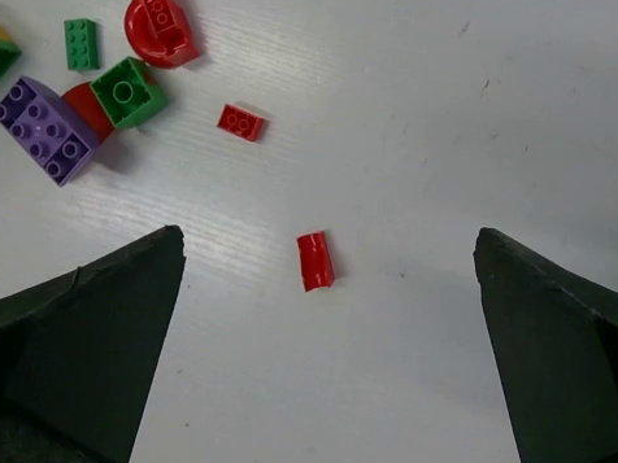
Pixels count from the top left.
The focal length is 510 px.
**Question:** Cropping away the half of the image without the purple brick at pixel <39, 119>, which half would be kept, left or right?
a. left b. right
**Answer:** a.

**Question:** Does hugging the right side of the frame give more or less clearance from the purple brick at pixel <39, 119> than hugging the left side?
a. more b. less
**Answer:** a.

